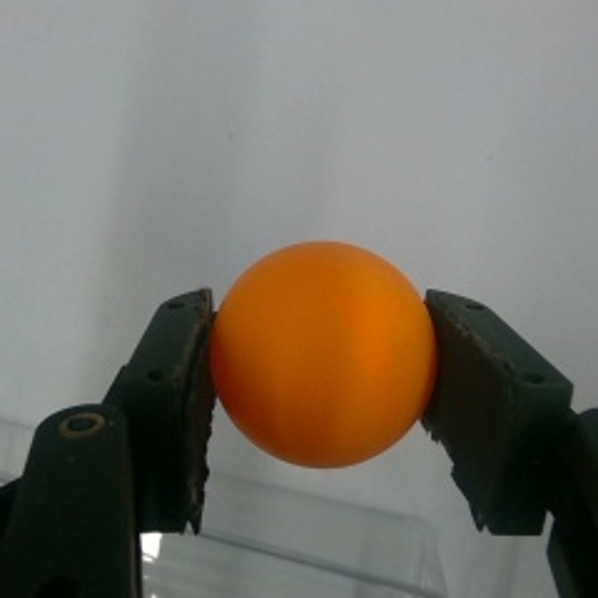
I'm about to grab the orange ball seen at (320, 342). How wide is it? Give it in cm. 3.4 cm
How much distance separates the camera from the orange ball seen at (320, 342)? Give it in cm. 7.6 cm
